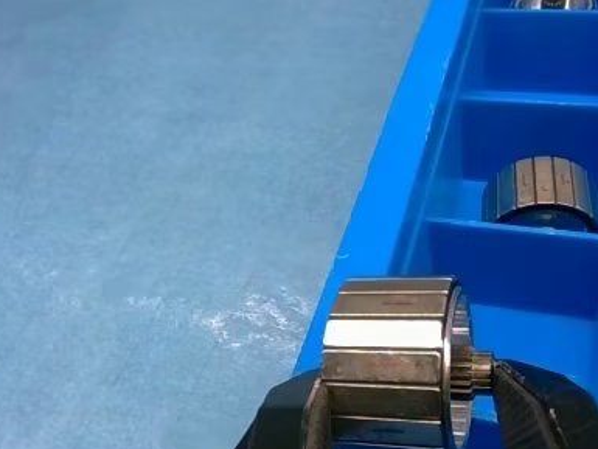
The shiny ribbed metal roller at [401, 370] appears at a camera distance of 0.093 m.
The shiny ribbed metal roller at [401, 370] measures 0.028 m across.
